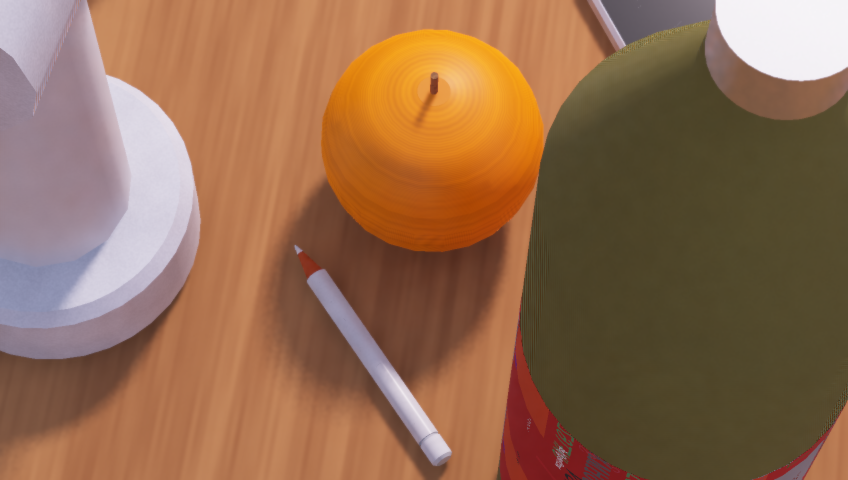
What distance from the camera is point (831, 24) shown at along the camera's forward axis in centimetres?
39.9

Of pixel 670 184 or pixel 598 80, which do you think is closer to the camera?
pixel 670 184

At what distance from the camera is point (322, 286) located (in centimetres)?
70.5

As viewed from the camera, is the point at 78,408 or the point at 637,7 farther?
the point at 637,7

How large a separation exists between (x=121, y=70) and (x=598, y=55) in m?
0.17

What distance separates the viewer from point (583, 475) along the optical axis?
1.786 feet

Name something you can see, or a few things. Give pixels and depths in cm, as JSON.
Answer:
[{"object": "pen", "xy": [375, 361], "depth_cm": 69.4}]

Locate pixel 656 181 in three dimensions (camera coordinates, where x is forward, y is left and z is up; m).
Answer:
(0.435, -0.048, 0.012)

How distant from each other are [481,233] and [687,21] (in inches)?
4.86

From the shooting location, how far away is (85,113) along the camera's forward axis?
0.61 metres

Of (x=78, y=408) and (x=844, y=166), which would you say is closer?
(x=844, y=166)

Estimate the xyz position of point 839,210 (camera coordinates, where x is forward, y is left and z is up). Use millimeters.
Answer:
(432, -85, 6)

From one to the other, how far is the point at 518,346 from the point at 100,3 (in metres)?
0.28

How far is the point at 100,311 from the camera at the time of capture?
0.67 m

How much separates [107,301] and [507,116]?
0.463 feet

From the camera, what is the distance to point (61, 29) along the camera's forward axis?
1.761 ft

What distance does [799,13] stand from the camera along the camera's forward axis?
0.40 meters

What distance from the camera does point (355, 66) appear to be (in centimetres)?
68.6
